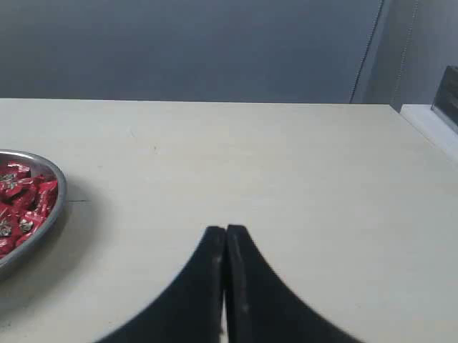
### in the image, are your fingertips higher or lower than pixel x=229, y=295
higher

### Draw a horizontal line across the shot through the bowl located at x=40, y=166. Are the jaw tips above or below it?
below

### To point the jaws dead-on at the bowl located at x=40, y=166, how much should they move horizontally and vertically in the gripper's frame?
218 millimetres left, 85 millimetres down

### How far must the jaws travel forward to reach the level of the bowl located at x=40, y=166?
291 millimetres

